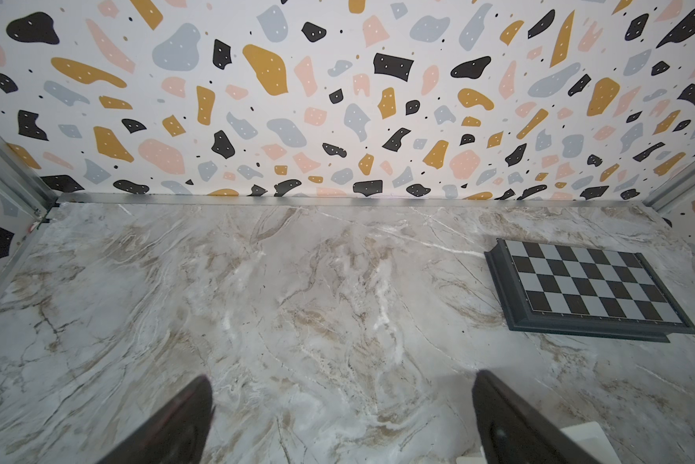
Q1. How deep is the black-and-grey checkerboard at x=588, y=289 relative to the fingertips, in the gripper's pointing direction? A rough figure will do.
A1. 9 inches.

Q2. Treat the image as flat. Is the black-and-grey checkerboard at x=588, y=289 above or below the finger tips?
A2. Above.

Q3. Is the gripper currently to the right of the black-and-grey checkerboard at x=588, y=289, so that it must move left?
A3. No.

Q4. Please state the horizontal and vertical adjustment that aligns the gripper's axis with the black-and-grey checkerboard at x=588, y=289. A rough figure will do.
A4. 14 inches right and 6 inches down.

